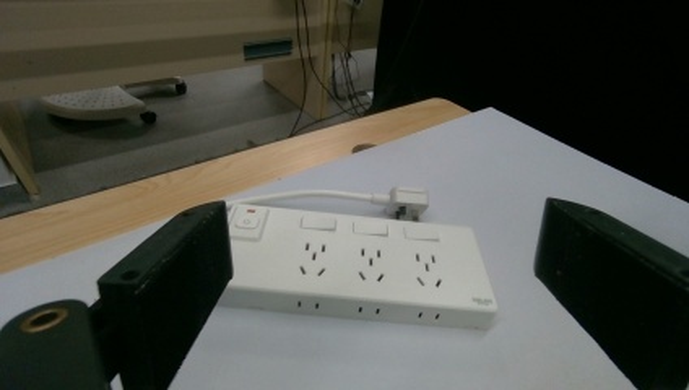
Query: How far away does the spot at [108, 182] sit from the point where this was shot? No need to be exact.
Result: 131 centimetres
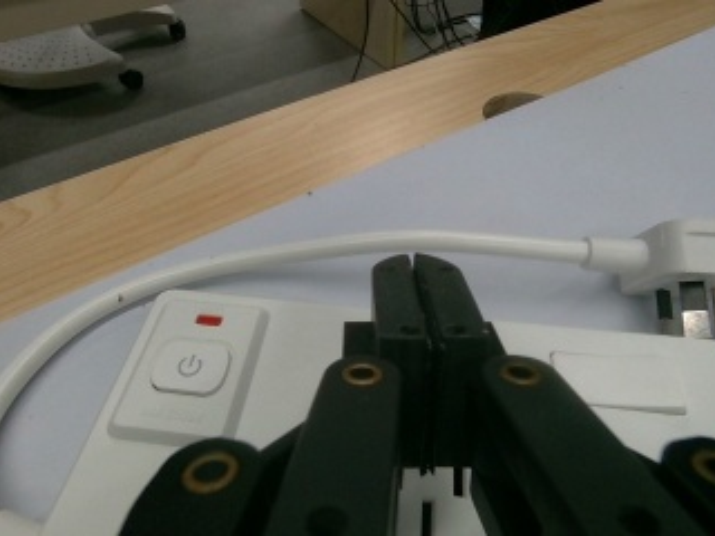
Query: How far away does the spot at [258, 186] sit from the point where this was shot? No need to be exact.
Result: 24 centimetres
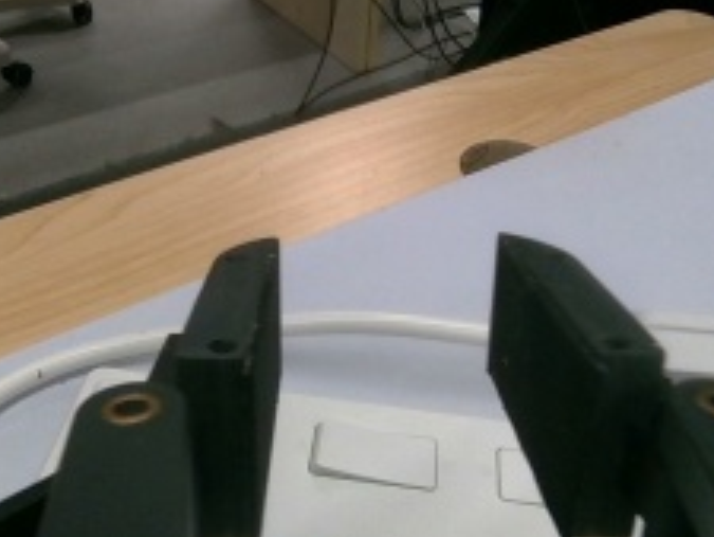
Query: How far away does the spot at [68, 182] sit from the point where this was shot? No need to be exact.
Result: 131 centimetres
